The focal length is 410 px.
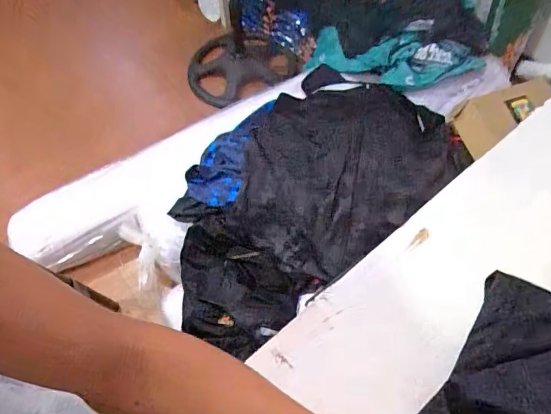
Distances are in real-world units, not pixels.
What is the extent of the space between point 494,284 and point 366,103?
1.040 m

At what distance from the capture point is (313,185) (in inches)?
46.41

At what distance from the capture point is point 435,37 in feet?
5.051

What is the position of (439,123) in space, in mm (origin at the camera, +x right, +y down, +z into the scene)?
(479, -243, 1216)

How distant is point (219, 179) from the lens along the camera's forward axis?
3.951 feet

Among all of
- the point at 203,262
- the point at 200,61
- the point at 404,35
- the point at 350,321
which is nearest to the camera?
the point at 350,321

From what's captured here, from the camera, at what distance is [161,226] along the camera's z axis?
118.1 cm

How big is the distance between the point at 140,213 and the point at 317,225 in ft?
1.824

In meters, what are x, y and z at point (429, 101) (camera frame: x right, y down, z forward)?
(0.523, -0.358, 1.412)

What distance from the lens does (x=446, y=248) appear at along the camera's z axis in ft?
1.234

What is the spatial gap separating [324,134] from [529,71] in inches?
37.35

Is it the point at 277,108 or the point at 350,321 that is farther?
the point at 277,108

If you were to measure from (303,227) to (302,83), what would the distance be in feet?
1.857

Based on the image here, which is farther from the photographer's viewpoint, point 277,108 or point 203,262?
point 277,108

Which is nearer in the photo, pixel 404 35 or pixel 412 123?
pixel 412 123

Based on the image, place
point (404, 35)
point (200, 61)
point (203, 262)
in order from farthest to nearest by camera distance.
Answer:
point (200, 61) → point (404, 35) → point (203, 262)

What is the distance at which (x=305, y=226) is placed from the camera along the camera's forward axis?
1.148 metres

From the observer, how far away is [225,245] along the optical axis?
114.8 centimetres

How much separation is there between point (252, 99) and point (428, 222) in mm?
1241

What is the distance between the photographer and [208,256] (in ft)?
3.736

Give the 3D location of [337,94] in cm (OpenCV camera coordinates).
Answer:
(19.9, -36.3, 133.2)

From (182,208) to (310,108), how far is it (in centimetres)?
52.6

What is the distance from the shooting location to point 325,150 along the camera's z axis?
1.209 metres
